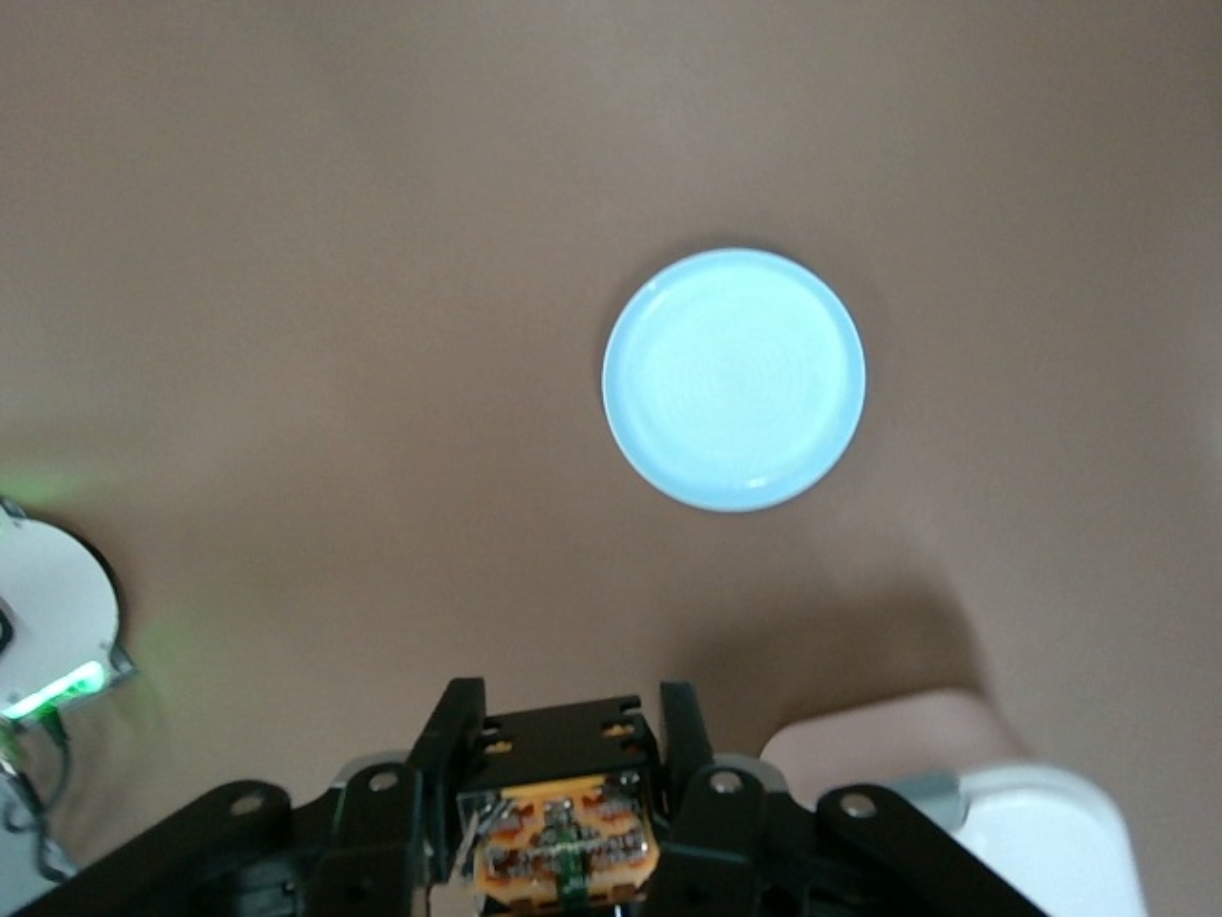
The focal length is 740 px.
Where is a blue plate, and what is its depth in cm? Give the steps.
Pixel: (736, 362)
Edge pixels: (735, 249), (735, 511)
Size in pixels = 511 − 249 = 262 px
Real size ≈ 18.9 cm
Distance = focal length × real size ÷ size in pixels = 740 × 18.9 ÷ 262 = 53.4 cm
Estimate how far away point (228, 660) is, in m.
0.651
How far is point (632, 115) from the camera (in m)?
0.510
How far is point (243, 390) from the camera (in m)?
0.588
